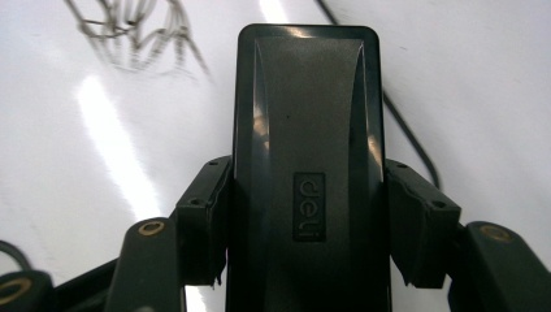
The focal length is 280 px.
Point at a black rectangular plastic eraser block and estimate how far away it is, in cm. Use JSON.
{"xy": [308, 248], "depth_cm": 7.4}
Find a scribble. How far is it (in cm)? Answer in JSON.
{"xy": [130, 48], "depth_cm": 12.5}
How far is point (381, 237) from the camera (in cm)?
7.5
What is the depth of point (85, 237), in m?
0.112
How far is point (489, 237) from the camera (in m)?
0.059
